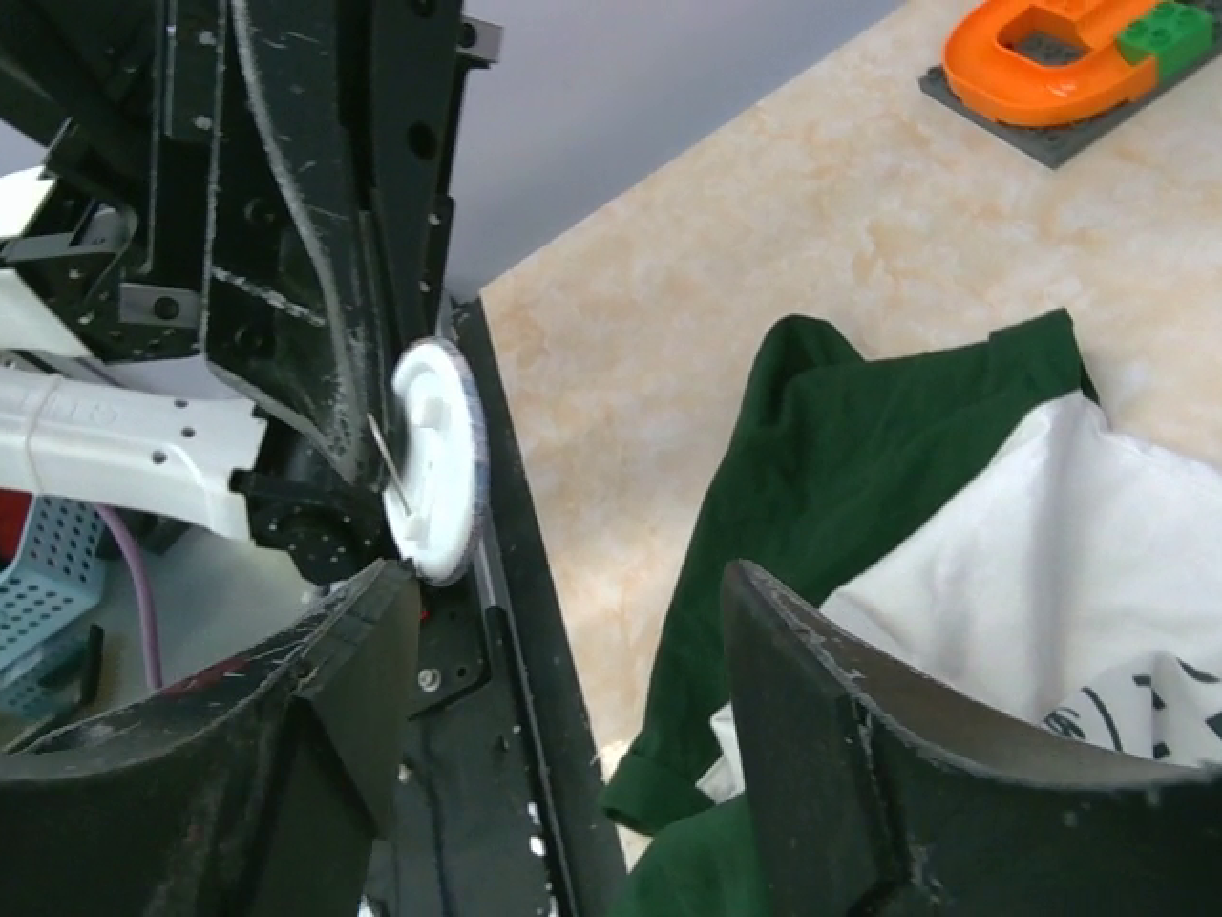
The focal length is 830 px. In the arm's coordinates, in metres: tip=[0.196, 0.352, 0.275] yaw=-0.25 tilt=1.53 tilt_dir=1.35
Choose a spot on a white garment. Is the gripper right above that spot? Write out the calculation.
White garment: pixel (1112, 562)
Spot straight below the gripper: (564, 578)
Error right in the image ≈ 0.118 m
Error up in the image ≈ 0.100 m
Image right, in the arm's axes = (cos(yaw), sin(yaw)) = (cos(-0.25), sin(-0.25)) = (0.969, -0.247)
Image up, in the arm's axes = (-sin(yaw), cos(yaw)) = (0.247, 0.969)
Move = error right × image right + error up × image up = 0.118 × (0.969, -0.247) + 0.100 × (0.247, 0.969) = (0.139, 0.068) m
New position = tip + move = (0.196, 0.352) + (0.139, 0.068) = (0.335, 0.420) m
Distance to move = √(0.139² + 0.068²) = 0.155 m
Lined up (within 0.02 m)? 0.155 ≥ 0.02, so no
